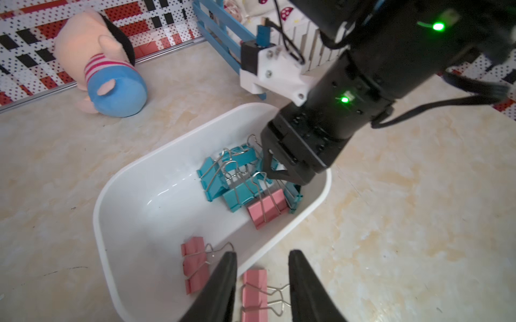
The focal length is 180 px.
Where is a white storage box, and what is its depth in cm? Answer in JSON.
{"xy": [153, 207], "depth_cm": 24.7}
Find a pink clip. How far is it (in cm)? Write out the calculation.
Location: (194, 263)
Opposite edges: (183, 266), (206, 263)
Apparent size = √((206 − 183)² + (266 − 263)²) = 23 px
Actual size ≈ 2.8 cm
Depth = focal length × actual size / apparent size = 180 × 2.8 / 23 = 21.9 cm
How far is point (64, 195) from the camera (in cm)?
25.6
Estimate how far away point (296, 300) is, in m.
0.072
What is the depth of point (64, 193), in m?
0.257
